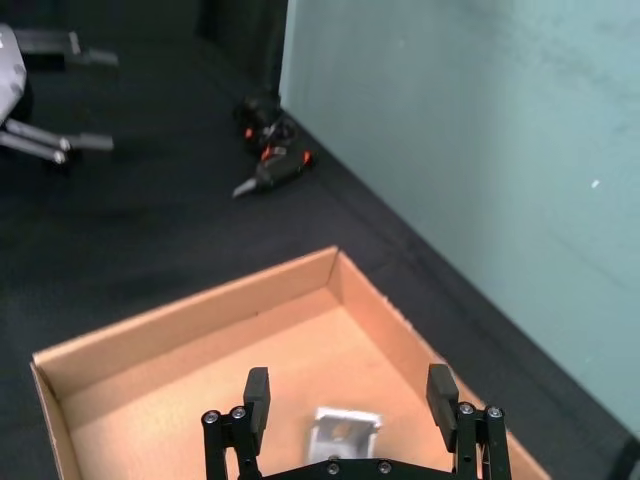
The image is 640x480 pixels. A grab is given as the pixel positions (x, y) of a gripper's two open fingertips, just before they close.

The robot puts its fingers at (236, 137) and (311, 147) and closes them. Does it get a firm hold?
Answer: Yes

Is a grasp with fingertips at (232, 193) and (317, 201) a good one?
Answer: No

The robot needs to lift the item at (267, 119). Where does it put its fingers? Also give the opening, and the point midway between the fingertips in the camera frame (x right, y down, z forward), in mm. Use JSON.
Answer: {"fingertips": [[239, 137], [303, 143]], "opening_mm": 73, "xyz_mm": [-52, -113, 442]}

